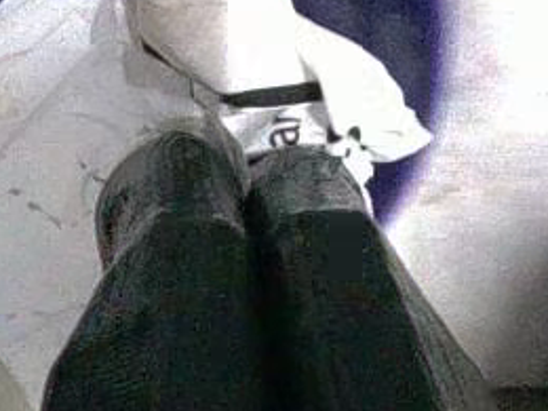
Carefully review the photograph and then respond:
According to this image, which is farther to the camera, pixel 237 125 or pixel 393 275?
pixel 237 125

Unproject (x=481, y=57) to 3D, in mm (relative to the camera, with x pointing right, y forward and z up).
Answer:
(150, 644, 109)

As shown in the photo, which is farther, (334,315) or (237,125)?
(237,125)

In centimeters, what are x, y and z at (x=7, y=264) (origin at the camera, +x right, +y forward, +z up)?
(-3.6, 11.1, -0.8)

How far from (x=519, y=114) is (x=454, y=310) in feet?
0.496

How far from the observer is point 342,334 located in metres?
0.063

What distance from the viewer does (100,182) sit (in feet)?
0.379

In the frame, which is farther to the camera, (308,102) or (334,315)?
(308,102)

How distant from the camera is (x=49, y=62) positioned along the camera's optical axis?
0.449 ft

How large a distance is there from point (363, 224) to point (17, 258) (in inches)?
2.21

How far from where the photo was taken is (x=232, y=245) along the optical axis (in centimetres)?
7.0

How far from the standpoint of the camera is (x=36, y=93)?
132 mm

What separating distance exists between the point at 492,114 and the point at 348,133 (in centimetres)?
56.7

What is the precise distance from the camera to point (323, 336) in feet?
0.205

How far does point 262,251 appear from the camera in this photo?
0.074 m

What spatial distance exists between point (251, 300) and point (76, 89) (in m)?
0.061

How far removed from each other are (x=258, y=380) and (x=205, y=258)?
11mm

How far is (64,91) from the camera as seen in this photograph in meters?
0.118

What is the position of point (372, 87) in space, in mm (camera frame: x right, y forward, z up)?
(12, 108, 15)

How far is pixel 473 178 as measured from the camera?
64.8 cm

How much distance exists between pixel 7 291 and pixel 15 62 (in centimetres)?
5.8
